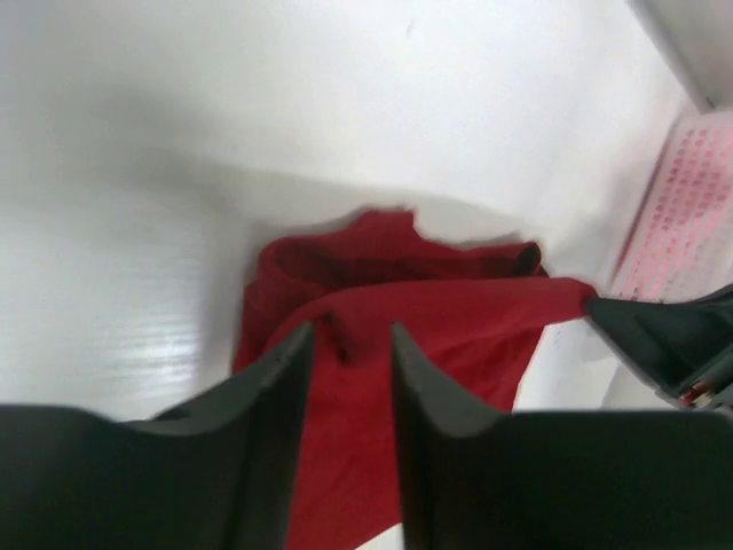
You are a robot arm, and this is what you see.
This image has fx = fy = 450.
<question>Point (x=573, y=405) farther than point (x=326, y=353) by?
a: 83.9 cm b: 38.5 cm c: 56.8 cm</question>
<answer>b</answer>
<question>Point (x=582, y=40) farther than point (x=139, y=138) by?
a: 8.1 cm b: 31.0 cm c: 15.8 cm d: 60.6 cm</question>
<answer>c</answer>
<question>Point (x=715, y=127) farther than point (x=517, y=148) by?
a: 10.1 cm b: 26.9 cm c: 16.5 cm</question>
<answer>c</answer>
<question>What depth does the camera see point (x=592, y=87) at?
a: 49.2 cm b: 71.5 cm c: 23.3 cm d: 33.8 cm</question>
<answer>d</answer>
<question>What is the Euclidean distance between point (x=582, y=40) and point (x=573, y=405)?
a: 46.3 cm b: 15.2 cm c: 26.5 cm</question>
<answer>a</answer>
<question>What's the straight distance from point (x=517, y=148) over to point (x=139, y=138)?
a: 50.8 cm b: 34.6 cm c: 23.5 cm</question>
<answer>c</answer>
